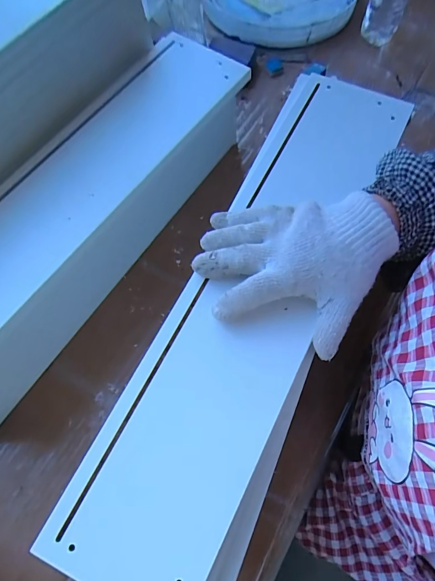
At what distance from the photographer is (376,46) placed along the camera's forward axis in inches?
26.92

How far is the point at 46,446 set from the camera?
0.404m

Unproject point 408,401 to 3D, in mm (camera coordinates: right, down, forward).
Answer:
(142, 83, 223)

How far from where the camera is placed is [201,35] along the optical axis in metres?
0.689

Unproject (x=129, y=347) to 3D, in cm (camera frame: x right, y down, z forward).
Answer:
(-11.6, 8.1, 45.2)

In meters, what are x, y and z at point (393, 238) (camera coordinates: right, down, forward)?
(0.145, -0.041, 0.265)

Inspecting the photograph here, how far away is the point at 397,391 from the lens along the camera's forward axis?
24.2 cm

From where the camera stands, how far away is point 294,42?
695 mm

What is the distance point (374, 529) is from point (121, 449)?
28.6 centimetres

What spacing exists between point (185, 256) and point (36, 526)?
0.380 metres

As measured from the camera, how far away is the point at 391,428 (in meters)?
0.240

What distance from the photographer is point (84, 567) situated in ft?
0.754

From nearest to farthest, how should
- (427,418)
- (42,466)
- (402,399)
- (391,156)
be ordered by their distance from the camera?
(427,418), (402,399), (391,156), (42,466)

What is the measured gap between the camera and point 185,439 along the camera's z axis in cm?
27.4

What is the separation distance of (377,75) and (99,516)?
0.808 m

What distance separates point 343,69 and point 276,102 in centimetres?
16.8

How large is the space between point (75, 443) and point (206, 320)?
9.84 inches

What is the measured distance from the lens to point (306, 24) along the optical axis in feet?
2.221

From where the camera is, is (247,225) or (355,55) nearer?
(247,225)

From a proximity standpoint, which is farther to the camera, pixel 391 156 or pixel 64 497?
pixel 391 156

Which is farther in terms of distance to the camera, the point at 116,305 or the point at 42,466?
the point at 116,305

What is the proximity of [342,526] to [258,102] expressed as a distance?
699mm

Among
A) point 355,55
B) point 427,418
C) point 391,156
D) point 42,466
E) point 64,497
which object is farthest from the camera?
point 355,55
